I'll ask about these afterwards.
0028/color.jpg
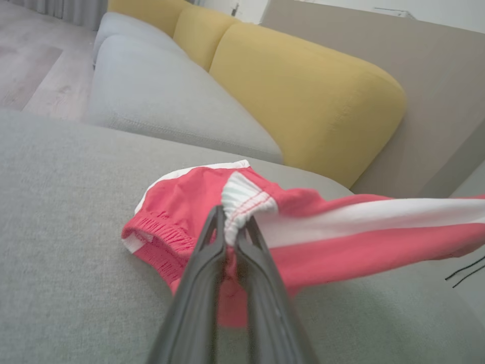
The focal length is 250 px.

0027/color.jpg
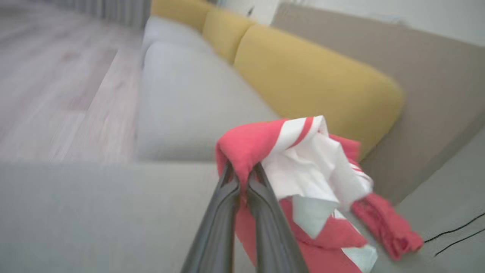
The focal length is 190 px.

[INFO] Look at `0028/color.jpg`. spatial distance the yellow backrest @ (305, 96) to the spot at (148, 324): 84 centimeters
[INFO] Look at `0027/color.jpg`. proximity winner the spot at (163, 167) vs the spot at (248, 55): the spot at (163, 167)
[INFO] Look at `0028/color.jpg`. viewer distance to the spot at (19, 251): 17 centimeters
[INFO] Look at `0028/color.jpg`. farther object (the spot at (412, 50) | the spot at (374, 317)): the spot at (412, 50)
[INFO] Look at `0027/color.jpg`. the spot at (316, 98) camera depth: 75 centimeters
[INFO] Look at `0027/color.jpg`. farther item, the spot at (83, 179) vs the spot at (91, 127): the spot at (91, 127)
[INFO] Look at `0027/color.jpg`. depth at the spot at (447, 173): 68 centimeters
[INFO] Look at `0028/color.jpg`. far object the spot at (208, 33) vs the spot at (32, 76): the spot at (208, 33)
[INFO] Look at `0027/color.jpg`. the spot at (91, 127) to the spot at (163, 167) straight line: 77 centimeters
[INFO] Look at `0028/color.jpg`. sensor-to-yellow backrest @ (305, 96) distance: 86 centimeters
